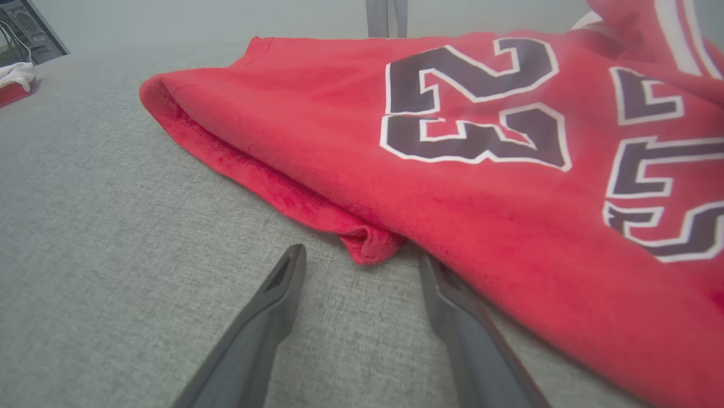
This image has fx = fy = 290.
I'd like to know which is nearer the camera: the spot at pixel [196, 352] or the spot at pixel [631, 97].
=> spot at pixel [196, 352]
What's the distance to the spot at pixel [141, 213] from the camera position in inches? Leave out the unit.
=> 5.2
Could you check if the spot at pixel [46, 149] is closer to the camera than 4in? Yes or no?
=> No.
The spot at pixel [674, 362] is how far from the spot at pixel [46, 149] in inches? Leave out the unit.
=> 12.8
Next, the distance between the spot at pixel [312, 128] and the spot at pixel [141, 213]. (Unit: inches) Leave out the unit.
=> 3.5
